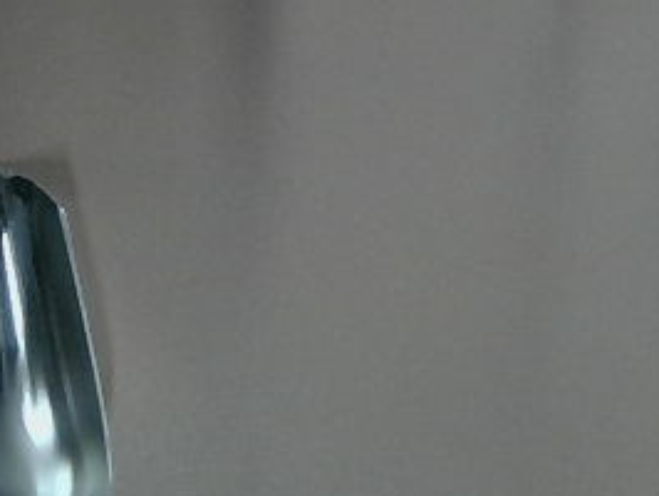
How far away from the viewer does the point at (479, 43) sit (centimeters)? Answer: 40.2 centimetres
Need to know the nearer one: the point at (620, 390) or the point at (73, 363). Answer: the point at (73, 363)
Could you estimate how far the point at (424, 115) is from the camera (centimeters)? Answer: 40.2 centimetres
How far away from the viewer does the point at (184, 137) sit (centimeters)? Answer: 38.8 centimetres
